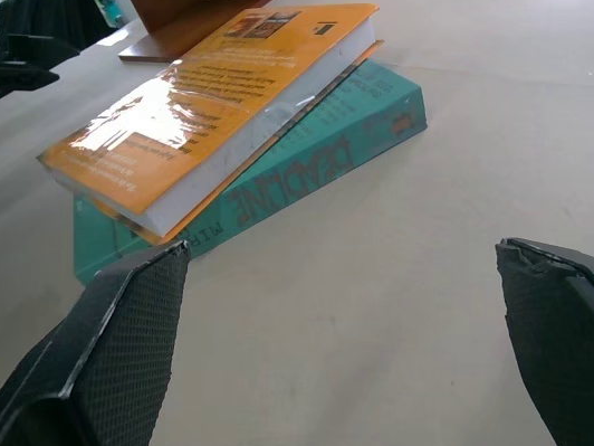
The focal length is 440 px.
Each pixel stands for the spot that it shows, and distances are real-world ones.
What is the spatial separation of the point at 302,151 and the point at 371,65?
0.103 meters

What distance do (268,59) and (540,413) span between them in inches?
11.42

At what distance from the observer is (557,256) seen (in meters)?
0.079

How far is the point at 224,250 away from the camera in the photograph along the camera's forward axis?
10.85 inches

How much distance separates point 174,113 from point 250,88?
58mm

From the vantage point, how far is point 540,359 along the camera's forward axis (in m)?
0.081

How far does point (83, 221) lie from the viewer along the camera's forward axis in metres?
0.293

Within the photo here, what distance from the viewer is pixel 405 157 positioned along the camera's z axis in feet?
0.914

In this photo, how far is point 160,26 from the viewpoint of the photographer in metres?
0.683

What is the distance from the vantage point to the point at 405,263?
21.5 cm

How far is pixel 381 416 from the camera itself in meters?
0.166

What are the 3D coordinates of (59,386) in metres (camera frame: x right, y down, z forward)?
(-0.030, 0.021, 0.057)

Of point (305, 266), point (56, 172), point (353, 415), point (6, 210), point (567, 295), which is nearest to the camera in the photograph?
point (567, 295)

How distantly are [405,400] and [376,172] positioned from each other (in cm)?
14.8

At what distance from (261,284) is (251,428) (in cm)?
7.9

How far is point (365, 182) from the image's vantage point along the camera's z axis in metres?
0.275

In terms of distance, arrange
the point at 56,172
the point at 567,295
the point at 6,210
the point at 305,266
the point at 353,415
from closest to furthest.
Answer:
1. the point at 567,295
2. the point at 353,415
3. the point at 305,266
4. the point at 56,172
5. the point at 6,210

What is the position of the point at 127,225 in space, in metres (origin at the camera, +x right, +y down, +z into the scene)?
(-0.103, 0.001, 0.270)

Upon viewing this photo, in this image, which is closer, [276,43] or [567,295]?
[567,295]

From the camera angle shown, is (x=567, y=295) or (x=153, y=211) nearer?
(x=567, y=295)

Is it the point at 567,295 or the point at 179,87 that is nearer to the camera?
the point at 567,295

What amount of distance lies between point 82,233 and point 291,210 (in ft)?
0.443

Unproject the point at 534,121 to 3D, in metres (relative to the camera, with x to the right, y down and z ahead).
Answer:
(0.141, -0.060, 0.258)
